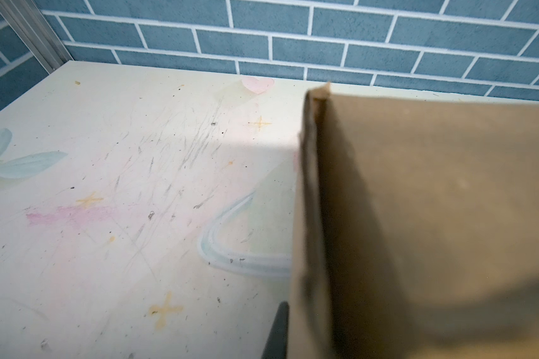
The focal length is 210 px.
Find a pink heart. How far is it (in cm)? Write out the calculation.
Position in the image: (257, 85)
Edges: (242, 84), (271, 86)
Size in pixels = √((271 − 242)² + (86 − 84)²) = 29 px
Actual size ≈ 4.6 cm
Depth = focal length × actual size / size in pixels = 210 × 4.6 / 29 = 33.3 cm
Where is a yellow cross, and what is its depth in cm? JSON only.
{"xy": [165, 309], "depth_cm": 16.2}
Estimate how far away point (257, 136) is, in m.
0.28
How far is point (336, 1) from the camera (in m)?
0.31
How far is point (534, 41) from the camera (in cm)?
33.5
